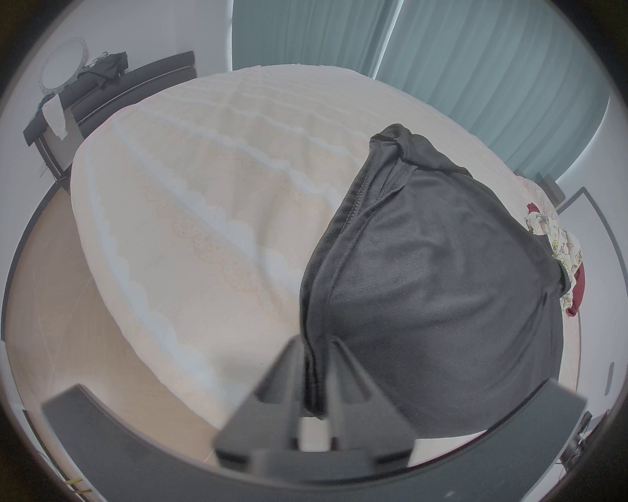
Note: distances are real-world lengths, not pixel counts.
The spot at (x=178, y=119) is how far from the spot at (x=219, y=299)?
Approx. 29.5cm
Report the depth value at the spot at (x=178, y=119).
Approx. 17.8cm
Which one is deeper in the image, the spot at (x=295, y=209) or the spot at (x=298, y=269)?
The spot at (x=295, y=209)
What distance is there between the spot at (x=295, y=209) and the spot at (x=336, y=175)?
Approx. 6.3cm
